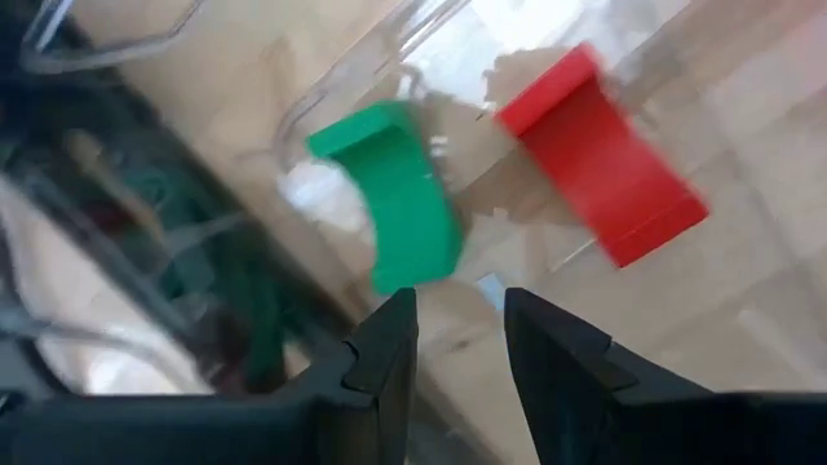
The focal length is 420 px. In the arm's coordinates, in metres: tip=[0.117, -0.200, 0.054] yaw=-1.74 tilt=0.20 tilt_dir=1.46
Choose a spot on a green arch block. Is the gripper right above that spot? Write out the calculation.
Green arch block: at (399, 208)
Spot straight below the gripper: (474, 227)
Error right in the picture ≈ -0.026 m
Error up in the picture ≈ 0.013 m
Picture right, in the arm's axes = (cos(yaw), sin(yaw)) = (cos(-1.74), sin(-1.74)) = (-0.168, -0.986)
Picture up, in the arm's axes = (-sin(yaw), cos(yaw)) = (0.986, -0.168)
Move = error right · picture right + error up · picture up = -0.026 · (-0.168, -0.986) + 0.013 · (0.986, -0.168) = (0.017, 0.023) m
Goal = tip + move = (0.117, -0.200) + (0.017, 0.023) = (0.134, -0.177) m
Distance to move = √(0.017² + 0.023²) = 0.029 m
Lined up (within 0.02 m)? 0.029 ≥ 0.02, so no
